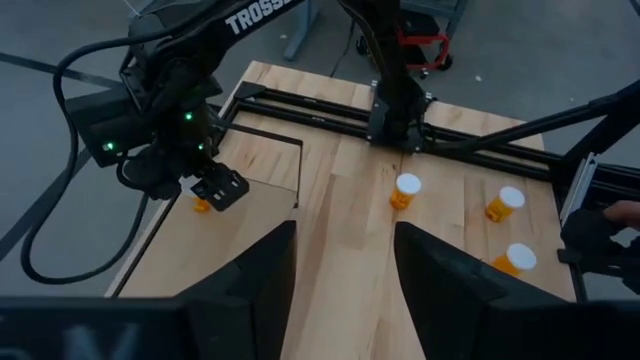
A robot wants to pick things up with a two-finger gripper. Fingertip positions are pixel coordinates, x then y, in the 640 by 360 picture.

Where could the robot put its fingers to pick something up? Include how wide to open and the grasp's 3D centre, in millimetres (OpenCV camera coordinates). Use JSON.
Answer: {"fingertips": [[388, 184], [419, 200]], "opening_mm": 65, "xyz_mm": [156, 17, 614]}

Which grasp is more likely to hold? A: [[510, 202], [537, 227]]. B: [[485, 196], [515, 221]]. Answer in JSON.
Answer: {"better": "B", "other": "finger_hits_object"}

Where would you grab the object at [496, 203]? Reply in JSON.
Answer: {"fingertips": [[491, 193], [518, 216]]}

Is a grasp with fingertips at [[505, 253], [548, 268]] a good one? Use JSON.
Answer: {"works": false, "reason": "finger_hits_object"}

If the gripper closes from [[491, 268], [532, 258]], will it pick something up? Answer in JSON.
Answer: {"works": true}

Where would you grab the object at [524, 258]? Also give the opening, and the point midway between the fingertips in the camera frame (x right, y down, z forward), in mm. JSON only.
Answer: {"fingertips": [[498, 247], [526, 279]], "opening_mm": 64, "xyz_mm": [323, 135, 546]}

